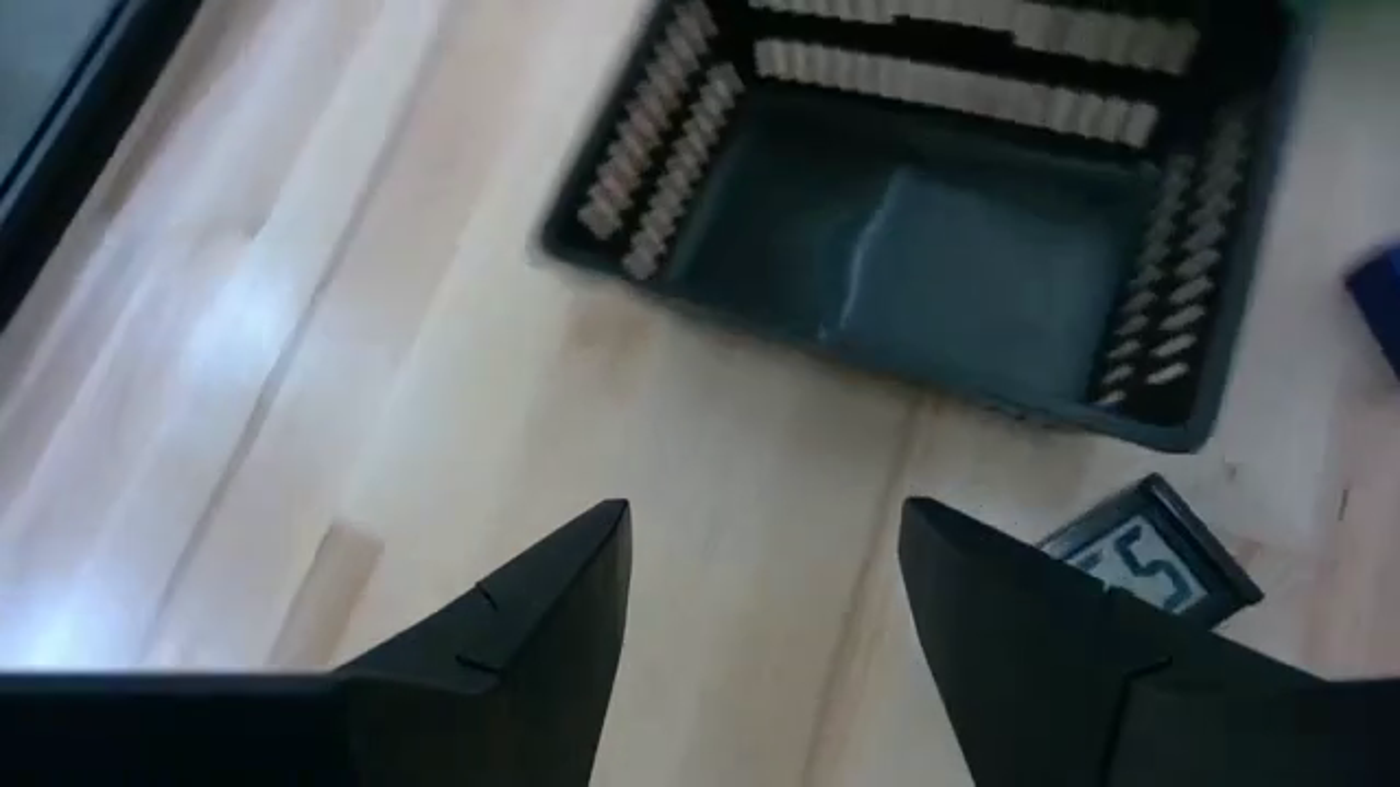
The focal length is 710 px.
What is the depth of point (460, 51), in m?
0.275
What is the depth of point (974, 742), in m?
0.083
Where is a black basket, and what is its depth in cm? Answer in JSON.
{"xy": [941, 184], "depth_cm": 21.3}
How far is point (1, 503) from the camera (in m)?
0.256
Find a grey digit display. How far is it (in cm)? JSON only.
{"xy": [1125, 558], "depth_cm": 16.6}
